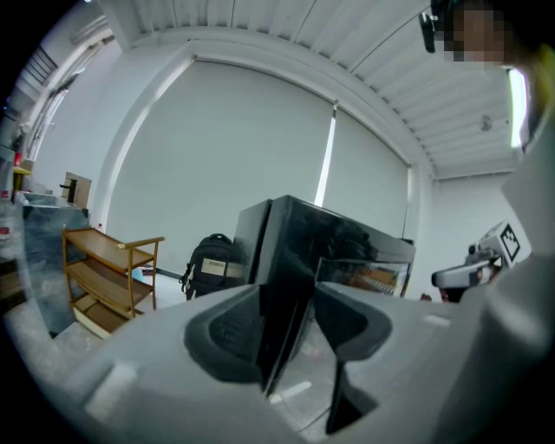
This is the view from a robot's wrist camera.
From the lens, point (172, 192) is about 83.2 cm away.
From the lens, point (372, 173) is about 144.3 cm away.
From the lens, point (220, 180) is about 95.0 cm away.
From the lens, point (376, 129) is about 141.3 cm away.
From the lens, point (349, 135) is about 132.7 cm away.
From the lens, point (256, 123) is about 101.9 cm away.
